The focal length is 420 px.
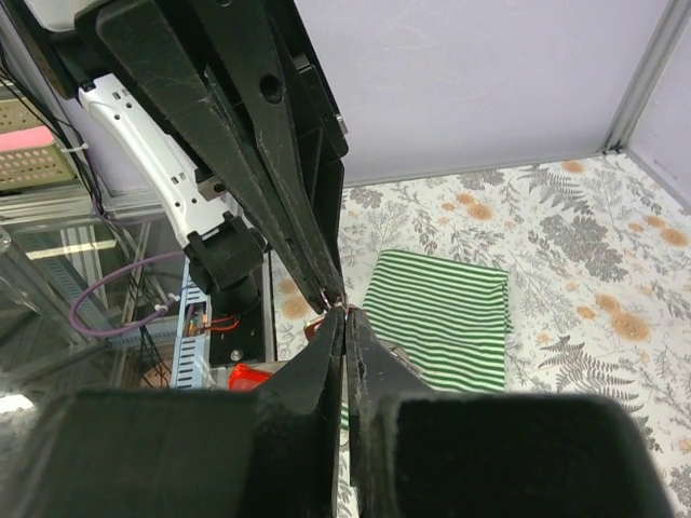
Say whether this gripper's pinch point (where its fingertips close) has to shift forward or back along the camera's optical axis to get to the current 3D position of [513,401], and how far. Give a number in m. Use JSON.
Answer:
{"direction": "back", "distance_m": 0.116}

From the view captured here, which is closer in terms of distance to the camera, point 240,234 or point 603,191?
point 240,234

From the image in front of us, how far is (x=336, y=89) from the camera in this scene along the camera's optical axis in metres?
0.711

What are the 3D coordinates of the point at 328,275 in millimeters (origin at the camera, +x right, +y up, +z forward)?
(-8, -4, 159)

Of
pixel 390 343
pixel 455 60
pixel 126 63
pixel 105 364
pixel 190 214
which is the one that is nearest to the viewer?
pixel 126 63

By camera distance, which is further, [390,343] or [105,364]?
[105,364]

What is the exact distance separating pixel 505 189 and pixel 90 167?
2.388ft

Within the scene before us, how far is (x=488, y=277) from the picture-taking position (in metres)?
0.594

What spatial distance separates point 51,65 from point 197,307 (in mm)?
329

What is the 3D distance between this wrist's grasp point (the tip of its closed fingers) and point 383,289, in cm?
45.4

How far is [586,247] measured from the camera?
0.656 metres

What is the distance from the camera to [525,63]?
2.390 feet

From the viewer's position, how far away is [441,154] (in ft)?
2.764

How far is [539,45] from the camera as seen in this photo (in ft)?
2.329

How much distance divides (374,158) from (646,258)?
488mm

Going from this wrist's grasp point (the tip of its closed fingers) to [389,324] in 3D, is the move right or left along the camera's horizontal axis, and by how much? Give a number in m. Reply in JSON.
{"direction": "right", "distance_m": 0.053}

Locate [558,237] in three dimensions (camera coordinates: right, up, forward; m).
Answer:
(0.335, 0.041, 0.672)

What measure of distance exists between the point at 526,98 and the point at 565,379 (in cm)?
52.6

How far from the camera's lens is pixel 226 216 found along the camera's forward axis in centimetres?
48.8

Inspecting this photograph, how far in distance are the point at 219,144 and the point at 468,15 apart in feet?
2.157

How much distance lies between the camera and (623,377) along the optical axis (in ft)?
1.674

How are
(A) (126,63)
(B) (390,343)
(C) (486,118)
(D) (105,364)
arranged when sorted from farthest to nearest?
(D) (105,364), (C) (486,118), (B) (390,343), (A) (126,63)

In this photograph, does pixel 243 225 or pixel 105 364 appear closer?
pixel 243 225

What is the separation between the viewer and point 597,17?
69.0cm

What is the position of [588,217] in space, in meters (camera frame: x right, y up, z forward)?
(0.402, 0.078, 0.704)

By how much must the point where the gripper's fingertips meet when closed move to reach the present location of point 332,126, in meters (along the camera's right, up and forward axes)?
(-0.007, 0.081, 0.044)

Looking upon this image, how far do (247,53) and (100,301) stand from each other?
28.07 inches
